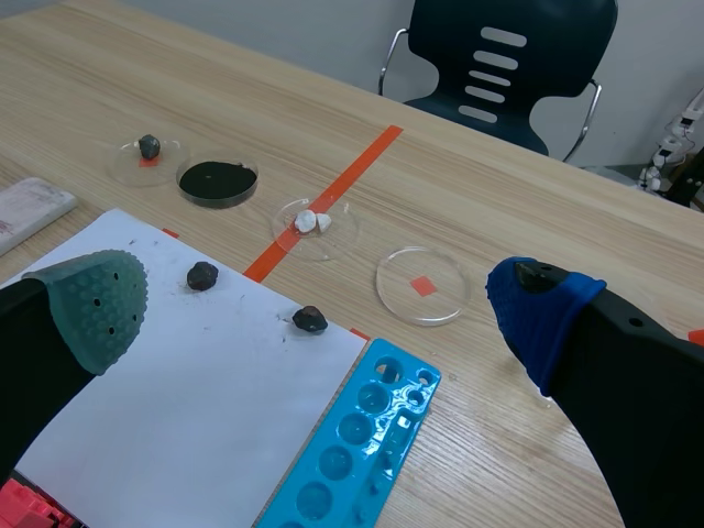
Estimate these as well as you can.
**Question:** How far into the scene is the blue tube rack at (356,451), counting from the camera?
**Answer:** Roughly 0.244 m

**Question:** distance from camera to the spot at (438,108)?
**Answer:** Roughly 1.192 m

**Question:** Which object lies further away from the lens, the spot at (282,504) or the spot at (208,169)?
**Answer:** The spot at (208,169)

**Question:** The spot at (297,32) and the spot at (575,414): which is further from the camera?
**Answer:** The spot at (297,32)

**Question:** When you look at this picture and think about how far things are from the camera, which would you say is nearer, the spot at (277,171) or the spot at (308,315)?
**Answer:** The spot at (308,315)

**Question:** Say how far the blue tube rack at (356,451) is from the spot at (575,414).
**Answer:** Roughly 0.179 m

